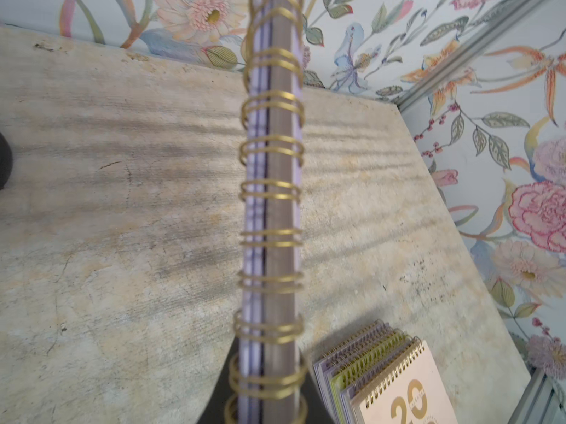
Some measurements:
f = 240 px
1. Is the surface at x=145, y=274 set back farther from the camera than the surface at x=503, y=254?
no
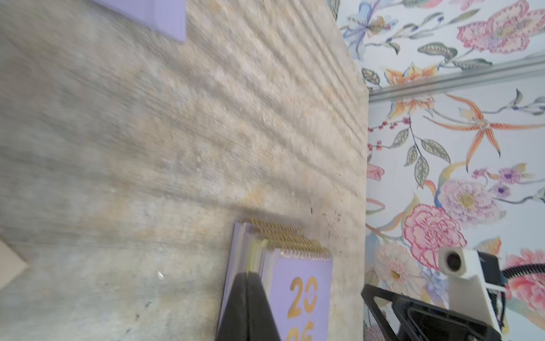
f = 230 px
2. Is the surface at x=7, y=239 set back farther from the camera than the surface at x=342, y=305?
no
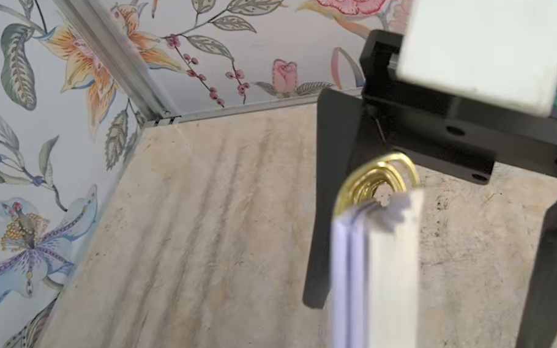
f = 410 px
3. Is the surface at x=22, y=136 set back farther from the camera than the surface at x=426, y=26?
yes
